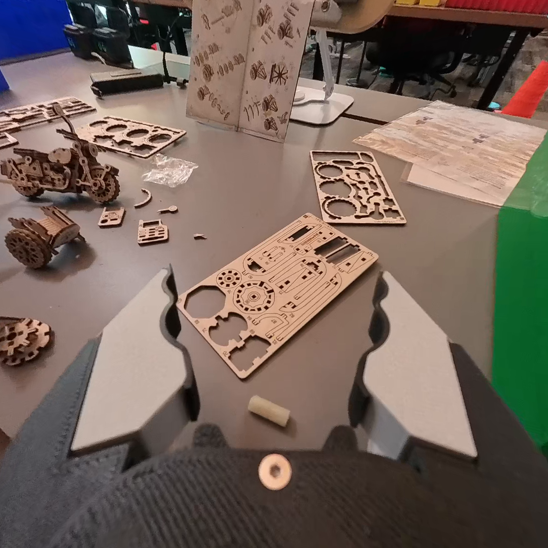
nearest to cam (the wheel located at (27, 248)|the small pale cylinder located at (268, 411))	small pale cylinder
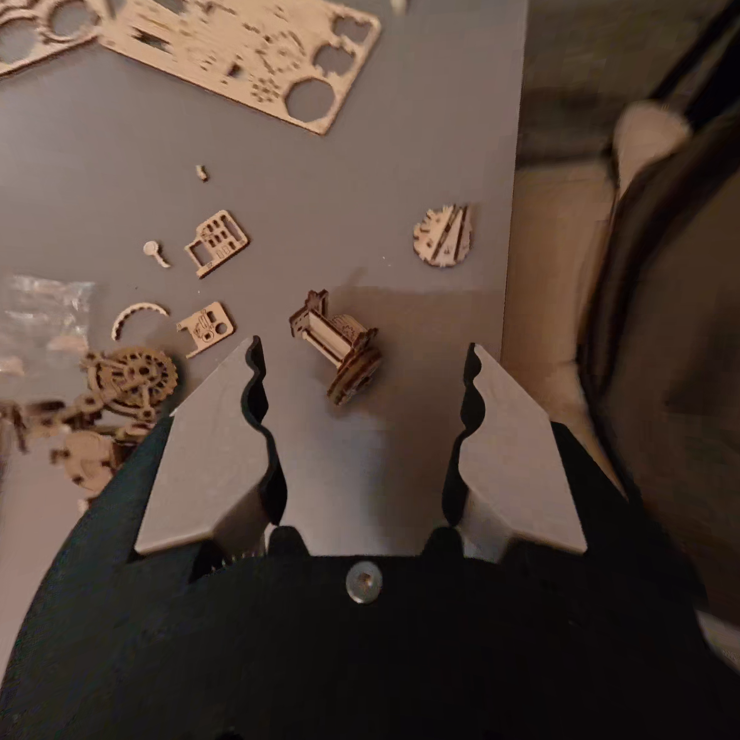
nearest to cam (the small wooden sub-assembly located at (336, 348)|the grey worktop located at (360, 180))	small wooden sub-assembly
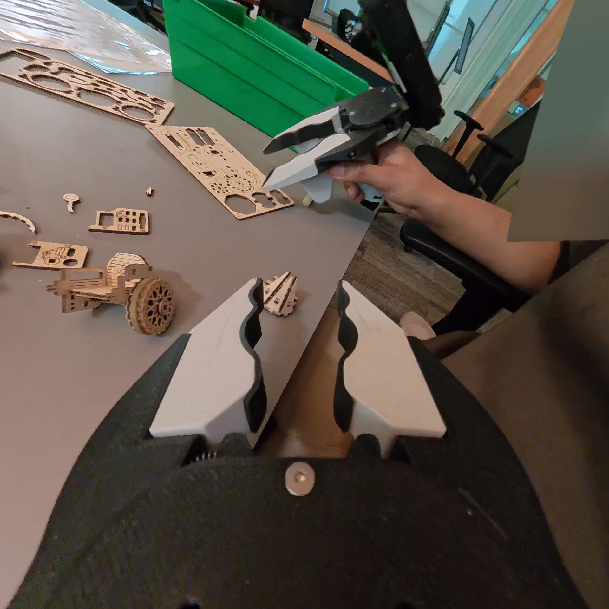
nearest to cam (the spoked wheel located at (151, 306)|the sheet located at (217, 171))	spoked wheel
